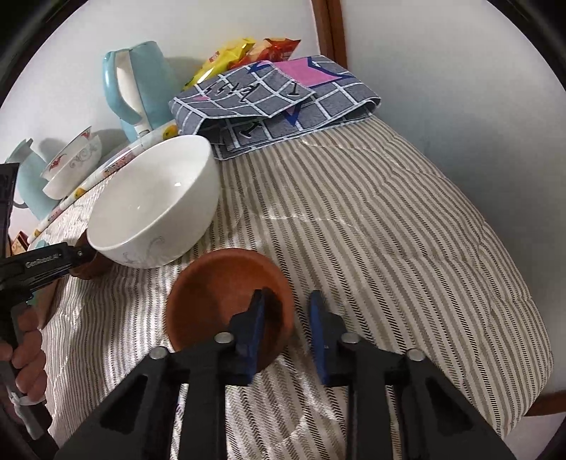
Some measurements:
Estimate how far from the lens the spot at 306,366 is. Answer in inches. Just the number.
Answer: 4
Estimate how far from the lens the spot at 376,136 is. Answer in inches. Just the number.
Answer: 9
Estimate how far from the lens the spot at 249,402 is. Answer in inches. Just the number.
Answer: 4
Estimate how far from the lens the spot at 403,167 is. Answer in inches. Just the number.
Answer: 7
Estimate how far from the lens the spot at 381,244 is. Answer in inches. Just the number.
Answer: 6
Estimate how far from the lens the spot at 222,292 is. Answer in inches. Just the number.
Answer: 5
